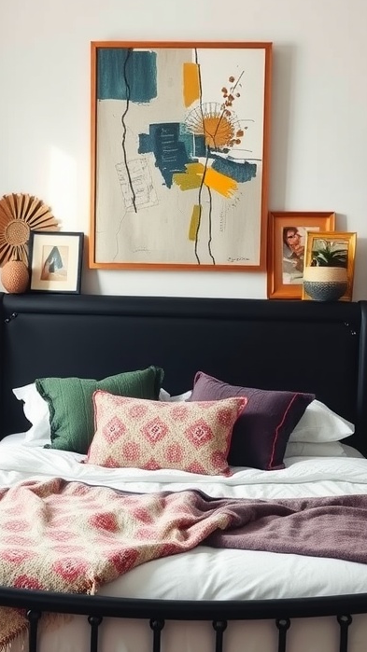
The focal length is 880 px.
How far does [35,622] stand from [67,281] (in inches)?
88.3

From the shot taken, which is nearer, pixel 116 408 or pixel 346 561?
pixel 346 561

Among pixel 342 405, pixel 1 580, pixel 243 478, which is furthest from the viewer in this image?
pixel 342 405

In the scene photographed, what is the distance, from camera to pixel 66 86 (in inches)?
159

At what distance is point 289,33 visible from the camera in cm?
397

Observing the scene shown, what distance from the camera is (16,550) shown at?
2139mm

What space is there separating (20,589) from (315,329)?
219 cm

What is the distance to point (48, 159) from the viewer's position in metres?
4.06

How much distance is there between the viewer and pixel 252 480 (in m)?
3.00

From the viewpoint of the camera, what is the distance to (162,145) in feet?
13.1

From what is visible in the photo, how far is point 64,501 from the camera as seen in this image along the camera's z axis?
2.66 m

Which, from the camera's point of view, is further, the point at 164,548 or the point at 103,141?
the point at 103,141

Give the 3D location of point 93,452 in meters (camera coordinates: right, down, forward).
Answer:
(-0.33, 0.46, 3.18)

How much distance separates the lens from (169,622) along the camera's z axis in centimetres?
201

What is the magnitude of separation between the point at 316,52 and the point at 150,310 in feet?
4.49

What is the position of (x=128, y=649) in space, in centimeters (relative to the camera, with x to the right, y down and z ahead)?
(-13, 76, 202)

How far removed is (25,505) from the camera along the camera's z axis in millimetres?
2572

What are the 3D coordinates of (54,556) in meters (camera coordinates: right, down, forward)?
(-0.31, 0.56, 2.11)

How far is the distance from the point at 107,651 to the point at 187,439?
1.17m

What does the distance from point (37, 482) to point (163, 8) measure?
2298 millimetres

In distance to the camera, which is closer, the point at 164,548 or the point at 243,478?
the point at 164,548

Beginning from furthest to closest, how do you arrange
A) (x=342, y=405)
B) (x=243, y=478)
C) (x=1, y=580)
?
1. (x=342, y=405)
2. (x=243, y=478)
3. (x=1, y=580)

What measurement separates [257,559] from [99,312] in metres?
1.94
